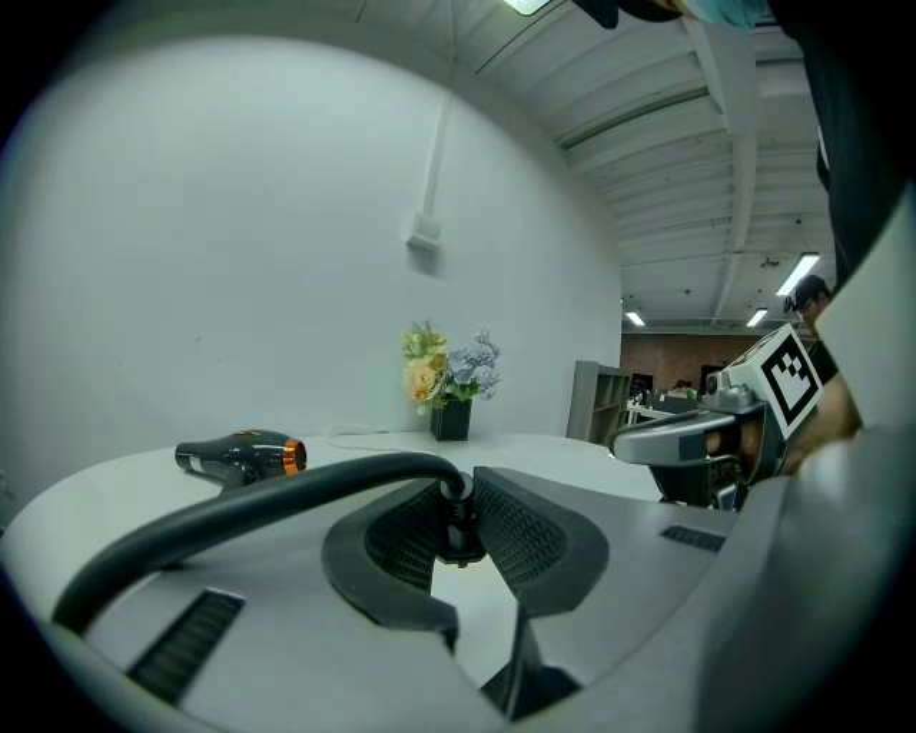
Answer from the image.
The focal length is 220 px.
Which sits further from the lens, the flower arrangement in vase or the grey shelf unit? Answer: the grey shelf unit
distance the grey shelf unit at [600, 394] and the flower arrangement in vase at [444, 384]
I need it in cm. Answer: 122.4 centimetres
